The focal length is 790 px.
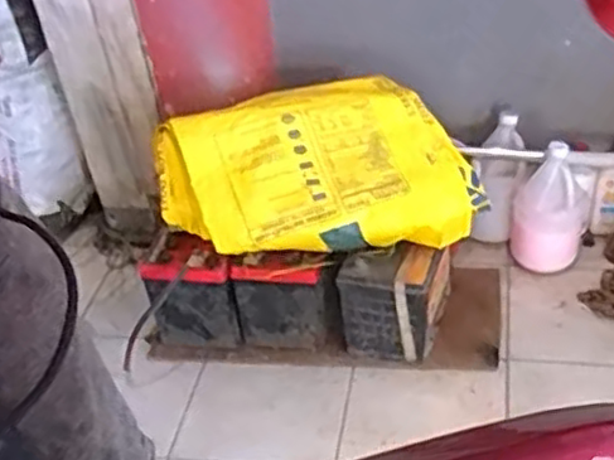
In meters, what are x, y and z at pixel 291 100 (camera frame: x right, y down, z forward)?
(-0.024, -0.236, 1.541)

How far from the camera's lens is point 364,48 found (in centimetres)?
190.1

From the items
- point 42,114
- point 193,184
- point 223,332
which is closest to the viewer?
point 193,184

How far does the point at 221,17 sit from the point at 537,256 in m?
0.785

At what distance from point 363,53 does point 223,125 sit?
0.567 metres

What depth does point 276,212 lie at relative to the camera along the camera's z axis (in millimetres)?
1392

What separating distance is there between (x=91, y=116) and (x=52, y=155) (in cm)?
16.2

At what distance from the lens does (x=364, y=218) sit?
4.593 feet

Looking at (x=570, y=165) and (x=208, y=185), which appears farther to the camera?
(x=570, y=165)

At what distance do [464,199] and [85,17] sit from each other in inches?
31.68

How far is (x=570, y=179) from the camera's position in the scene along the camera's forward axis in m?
1.622

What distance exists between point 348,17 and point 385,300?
2.504ft

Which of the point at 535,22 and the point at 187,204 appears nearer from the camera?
the point at 187,204

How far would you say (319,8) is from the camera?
6.269 feet

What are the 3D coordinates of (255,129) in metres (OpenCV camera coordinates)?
(-0.088, -0.174, 1.467)

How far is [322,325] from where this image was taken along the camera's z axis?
152.2 cm

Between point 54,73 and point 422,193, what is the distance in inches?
33.18

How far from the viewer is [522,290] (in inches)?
66.20

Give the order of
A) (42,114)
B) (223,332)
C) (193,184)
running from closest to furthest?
1. (193,184)
2. (223,332)
3. (42,114)

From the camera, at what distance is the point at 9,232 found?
63.7 cm

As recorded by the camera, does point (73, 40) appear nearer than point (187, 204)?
No

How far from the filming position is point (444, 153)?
145.1 cm

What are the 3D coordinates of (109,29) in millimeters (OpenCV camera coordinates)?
(-371, -373, 1636)
